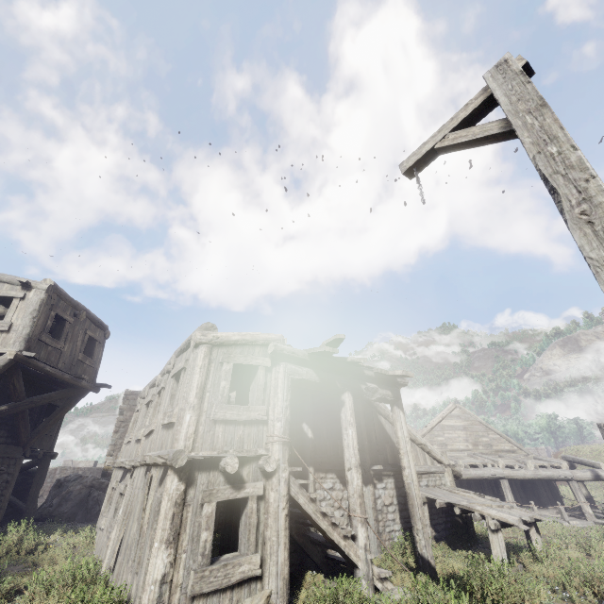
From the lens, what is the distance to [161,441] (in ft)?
24.1

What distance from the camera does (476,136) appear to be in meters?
3.30

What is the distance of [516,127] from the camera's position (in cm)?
284

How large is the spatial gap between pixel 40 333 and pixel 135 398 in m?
15.7

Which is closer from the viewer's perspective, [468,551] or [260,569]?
[260,569]

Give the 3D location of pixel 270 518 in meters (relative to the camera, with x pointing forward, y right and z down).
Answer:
(6.30, -0.66, 4.52)

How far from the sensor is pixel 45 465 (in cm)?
1457

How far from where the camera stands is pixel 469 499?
10844mm

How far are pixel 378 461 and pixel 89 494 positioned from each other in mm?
16677

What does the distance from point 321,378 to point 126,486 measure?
22.6 feet

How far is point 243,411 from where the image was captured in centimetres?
706

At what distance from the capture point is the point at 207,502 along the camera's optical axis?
5.86m

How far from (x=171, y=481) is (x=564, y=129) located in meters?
7.41

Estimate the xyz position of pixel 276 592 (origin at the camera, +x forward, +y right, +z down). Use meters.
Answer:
(5.70, -0.47, 5.48)

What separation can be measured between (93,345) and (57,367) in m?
2.67

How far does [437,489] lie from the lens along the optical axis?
1195 cm

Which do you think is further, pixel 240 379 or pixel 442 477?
pixel 442 477

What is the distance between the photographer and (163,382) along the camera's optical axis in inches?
357

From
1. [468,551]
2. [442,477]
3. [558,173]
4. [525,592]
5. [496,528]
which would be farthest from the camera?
[442,477]

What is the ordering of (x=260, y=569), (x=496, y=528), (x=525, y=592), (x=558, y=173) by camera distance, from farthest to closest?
(x=496, y=528) > (x=525, y=592) > (x=260, y=569) > (x=558, y=173)

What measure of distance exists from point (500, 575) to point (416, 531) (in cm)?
202

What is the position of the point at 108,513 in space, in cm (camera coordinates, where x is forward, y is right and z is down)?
(1058, -679, 742)

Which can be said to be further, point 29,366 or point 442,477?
point 442,477
